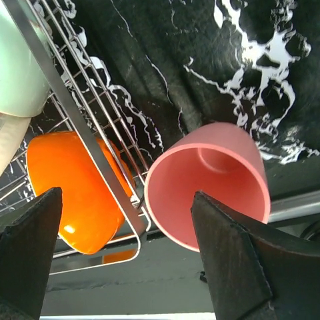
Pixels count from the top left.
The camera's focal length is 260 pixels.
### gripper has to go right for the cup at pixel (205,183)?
yes

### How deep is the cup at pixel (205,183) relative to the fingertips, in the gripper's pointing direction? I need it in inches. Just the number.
2.4

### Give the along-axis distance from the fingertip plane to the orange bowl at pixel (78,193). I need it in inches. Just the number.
1.0

